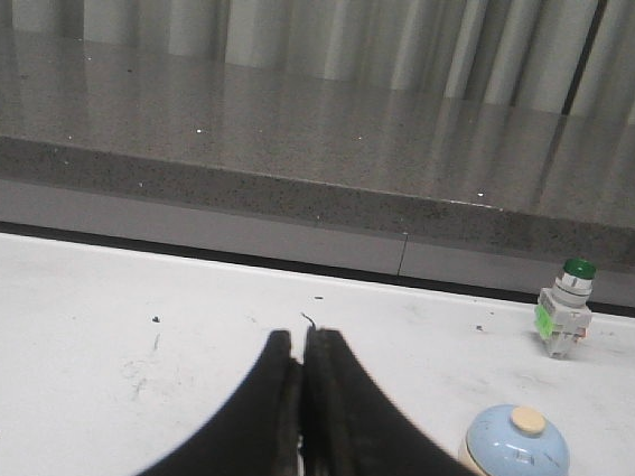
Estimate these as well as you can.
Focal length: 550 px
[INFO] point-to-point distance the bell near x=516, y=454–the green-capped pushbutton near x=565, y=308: 17.3 cm.
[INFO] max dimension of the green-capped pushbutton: 8.3 cm.
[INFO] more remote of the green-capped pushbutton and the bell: The green-capped pushbutton.
